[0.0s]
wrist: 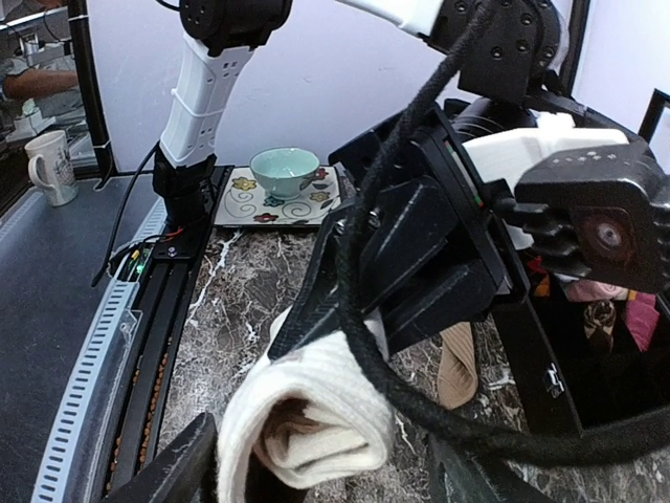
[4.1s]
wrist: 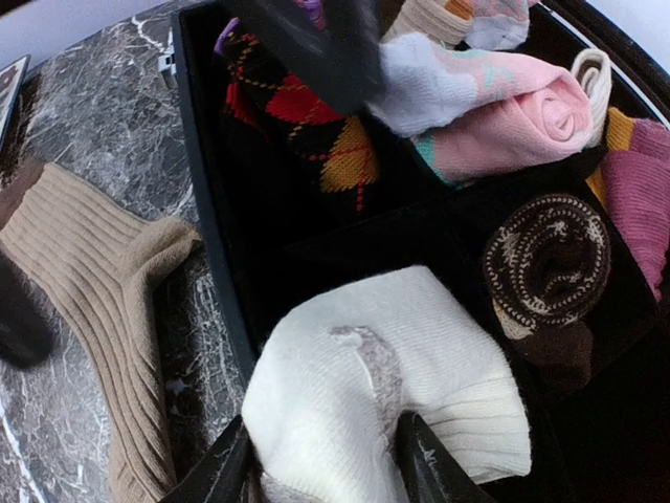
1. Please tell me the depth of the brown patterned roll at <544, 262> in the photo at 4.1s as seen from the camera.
8.7 centimeters
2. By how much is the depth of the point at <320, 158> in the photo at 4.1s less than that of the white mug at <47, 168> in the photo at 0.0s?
39.2 centimeters
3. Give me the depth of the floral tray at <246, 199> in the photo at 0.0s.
60.3 centimeters
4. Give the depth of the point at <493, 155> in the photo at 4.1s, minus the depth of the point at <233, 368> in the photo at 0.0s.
-22.0 centimeters
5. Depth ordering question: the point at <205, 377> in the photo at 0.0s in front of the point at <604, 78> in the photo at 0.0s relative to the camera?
yes
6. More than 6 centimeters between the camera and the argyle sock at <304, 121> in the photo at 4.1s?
yes
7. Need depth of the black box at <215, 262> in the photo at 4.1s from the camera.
10.0 centimeters
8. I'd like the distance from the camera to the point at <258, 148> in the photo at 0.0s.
71.7 centimeters
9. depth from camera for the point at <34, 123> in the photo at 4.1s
25.2 centimeters
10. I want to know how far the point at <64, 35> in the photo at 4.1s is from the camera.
31.7 centimeters
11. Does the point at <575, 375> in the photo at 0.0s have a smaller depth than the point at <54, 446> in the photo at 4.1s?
no
